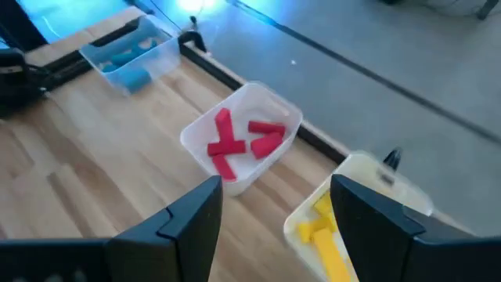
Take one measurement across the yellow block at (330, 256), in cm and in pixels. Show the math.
Physical span ≈ 3.1 cm
Edge pixels: (322, 260), (340, 253)
Span in the image = √((340 − 322)² + (260 − 253)²) = 19 px
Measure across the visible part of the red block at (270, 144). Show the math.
Physical span ≈ 6.2 cm
Edge pixels: (252, 151), (281, 140)
Span in the image = √((281 − 252)² + (151 − 140)²) = 31 px
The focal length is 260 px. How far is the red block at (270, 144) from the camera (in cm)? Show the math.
Distance = focal length × physical span ÷ span in the image = 260 × 6.2 ÷ 31 = 52.0 cm
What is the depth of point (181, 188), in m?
0.476
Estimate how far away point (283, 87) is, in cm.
187.1
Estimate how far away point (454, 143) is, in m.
1.603
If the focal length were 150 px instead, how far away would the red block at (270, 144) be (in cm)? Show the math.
Distance = focal length × physical span ÷ span in the image = 150 × 6.2 ÷ 31 = 30.0 cm
